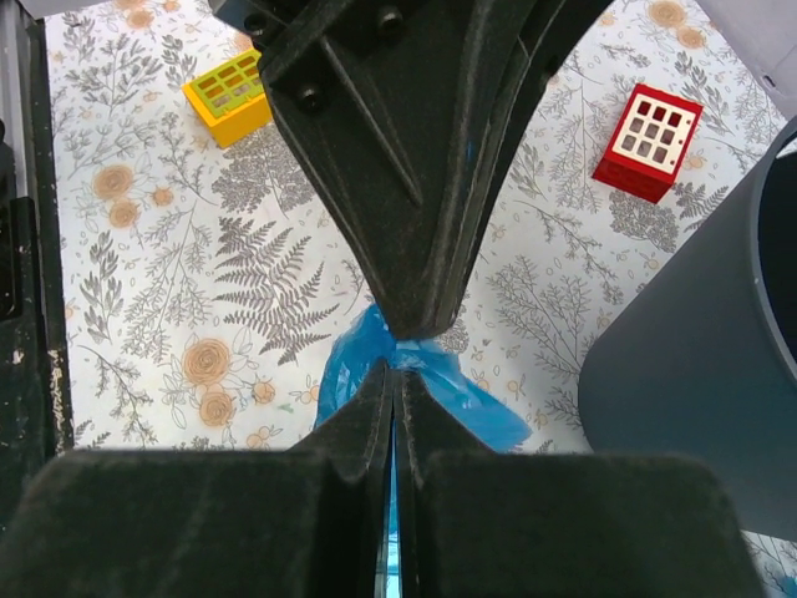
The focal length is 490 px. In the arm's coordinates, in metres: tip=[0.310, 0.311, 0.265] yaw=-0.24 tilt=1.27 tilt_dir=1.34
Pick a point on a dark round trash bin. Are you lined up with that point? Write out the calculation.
Dark round trash bin: pixel (690, 374)
Where the gripper would land if lowered vertically: (394, 367)
Error right in the image ≈ 0.125 m
Error up in the image ≈ 0.013 m
Image right, in the arm's axes = (cos(yaw), sin(yaw)) = (cos(-0.24), sin(-0.24)) = (0.971, -0.238)
Image up, in the arm's axes = (-sin(yaw), cos(yaw)) = (0.238, 0.971)
Move = error right · image right + error up · image up = 0.125 · (0.971, -0.238) + 0.013 · (0.238, 0.971) = (0.124, -0.017) m
Goal = tip + move = (0.310, 0.311) + (0.124, -0.017) = (0.434, 0.294) m
Length of the move = √(0.124² + (-0.017)²) = 0.125 m
Lined up (within 0.02 m)? 0.125 ≥ 0.02, so no
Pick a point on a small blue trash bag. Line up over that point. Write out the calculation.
Small blue trash bag: pixel (369, 343)
Where the gripper would land if lowered vertically: (394, 367)
Error right in the image ≈ -0.008 m
Error up in the image ≈ 0.008 m
Image right, in the arm's axes = (cos(yaw), sin(yaw)) = (cos(-0.24), sin(-0.24)) = (0.971, -0.238)
Image up, in the arm's axes = (-sin(yaw), cos(yaw)) = (0.238, 0.971)
Move = error right · image right + error up · image up = -0.008 · (0.971, -0.238) + 0.008 · (0.238, 0.971) = (-0.006, 0.010) m
Goal = tip + move = (0.310, 0.311) + (-0.006, 0.010) = (0.304, 0.321) m
Length of the move = √((-0.006)² + 0.010²) = 0.012 m
Lined up already (within 0.02 m)? 0.012 < 0.02, so yes
